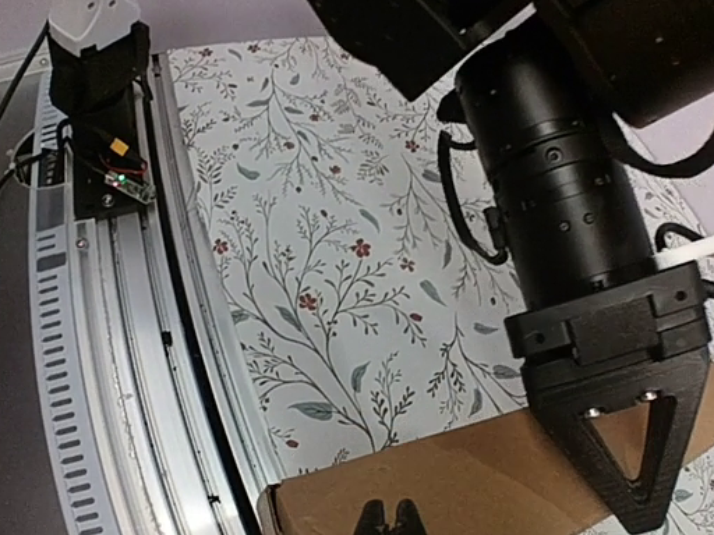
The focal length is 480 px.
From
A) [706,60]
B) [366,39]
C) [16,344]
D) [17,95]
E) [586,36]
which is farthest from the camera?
[17,95]

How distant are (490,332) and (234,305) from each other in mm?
230

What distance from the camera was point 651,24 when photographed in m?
0.113

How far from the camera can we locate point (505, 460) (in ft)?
0.511

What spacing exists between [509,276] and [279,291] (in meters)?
0.231

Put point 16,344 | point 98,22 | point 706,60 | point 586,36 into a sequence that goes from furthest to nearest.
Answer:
point 16,344 → point 98,22 → point 586,36 → point 706,60

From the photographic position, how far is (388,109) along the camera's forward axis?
1.838 ft

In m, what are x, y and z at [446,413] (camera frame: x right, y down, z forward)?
(0.073, 0.120, 0.375)

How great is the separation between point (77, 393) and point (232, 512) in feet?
0.482

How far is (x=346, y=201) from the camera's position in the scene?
0.468m

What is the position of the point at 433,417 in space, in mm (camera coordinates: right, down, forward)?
(61, 122, 371)

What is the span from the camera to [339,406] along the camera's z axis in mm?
360

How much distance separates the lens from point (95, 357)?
1.083 feet

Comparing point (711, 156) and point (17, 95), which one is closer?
point (711, 156)

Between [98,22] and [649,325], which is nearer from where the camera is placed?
[649,325]

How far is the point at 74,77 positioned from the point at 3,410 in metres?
0.265

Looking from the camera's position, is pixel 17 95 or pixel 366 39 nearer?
pixel 366 39

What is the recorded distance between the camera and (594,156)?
0.495 feet

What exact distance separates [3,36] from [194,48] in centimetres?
26.7

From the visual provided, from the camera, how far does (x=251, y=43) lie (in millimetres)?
574

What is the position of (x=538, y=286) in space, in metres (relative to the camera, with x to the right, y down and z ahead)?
(0.065, 0.007, 0.161)

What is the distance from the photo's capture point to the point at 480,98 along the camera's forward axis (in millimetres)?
170

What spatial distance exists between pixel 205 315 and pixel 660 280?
33.0cm
